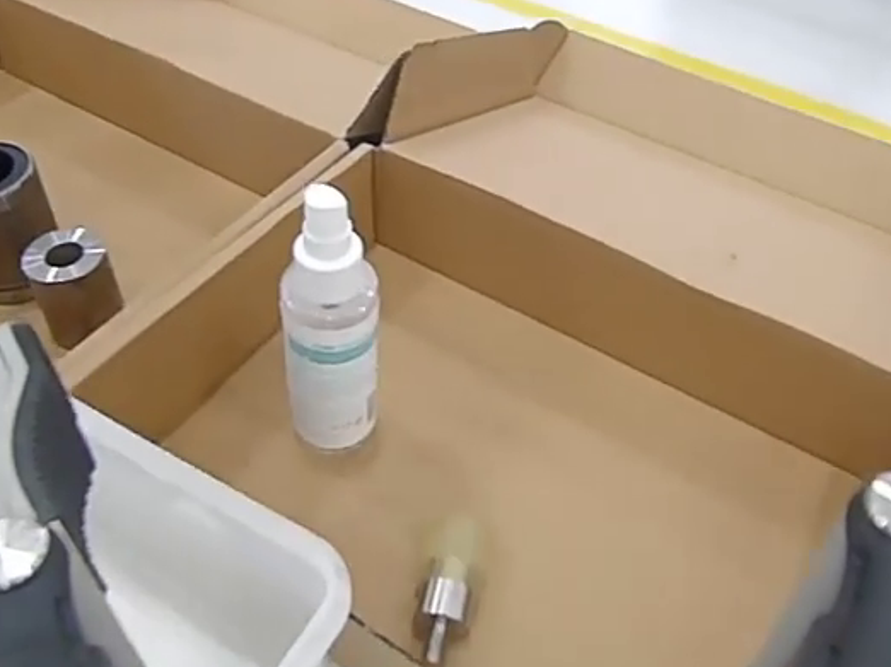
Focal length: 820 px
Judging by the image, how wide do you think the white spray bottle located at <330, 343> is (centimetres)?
Around 3.8 centimetres

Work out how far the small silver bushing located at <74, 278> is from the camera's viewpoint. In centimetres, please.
Around 37.9 centimetres

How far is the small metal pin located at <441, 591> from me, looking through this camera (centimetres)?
Around 32.1 centimetres

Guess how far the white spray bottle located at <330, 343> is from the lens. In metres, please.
Around 0.330 metres

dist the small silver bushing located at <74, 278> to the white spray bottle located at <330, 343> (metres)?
Around 0.141 metres

